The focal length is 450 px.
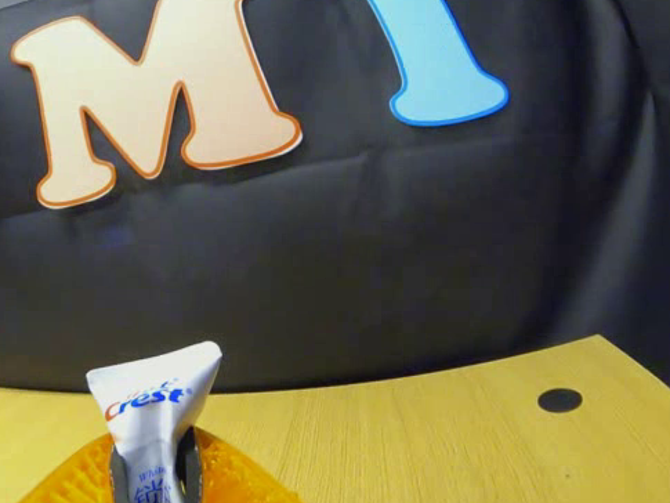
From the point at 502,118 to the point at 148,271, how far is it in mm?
565

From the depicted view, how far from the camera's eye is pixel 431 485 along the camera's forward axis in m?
0.370

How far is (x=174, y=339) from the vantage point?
601 mm

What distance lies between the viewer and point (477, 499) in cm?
33.7

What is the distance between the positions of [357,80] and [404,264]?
28.3 centimetres

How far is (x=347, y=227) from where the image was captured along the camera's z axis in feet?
1.932

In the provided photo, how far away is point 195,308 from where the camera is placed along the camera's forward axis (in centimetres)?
59.4

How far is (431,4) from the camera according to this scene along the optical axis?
551mm

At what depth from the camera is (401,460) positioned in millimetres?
417

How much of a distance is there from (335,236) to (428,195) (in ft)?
0.471

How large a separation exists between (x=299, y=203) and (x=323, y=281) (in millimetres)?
121

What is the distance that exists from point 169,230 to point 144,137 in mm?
154

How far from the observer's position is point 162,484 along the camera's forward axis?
103 millimetres

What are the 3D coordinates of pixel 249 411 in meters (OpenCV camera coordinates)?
(-0.101, 0.242, 0.552)

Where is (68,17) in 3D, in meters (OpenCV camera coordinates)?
(-0.377, -0.430, 0.510)

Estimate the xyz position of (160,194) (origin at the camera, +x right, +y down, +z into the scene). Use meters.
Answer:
(-0.235, -0.090, 0.565)

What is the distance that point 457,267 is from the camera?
0.609 m

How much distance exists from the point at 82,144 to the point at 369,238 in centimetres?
43.5
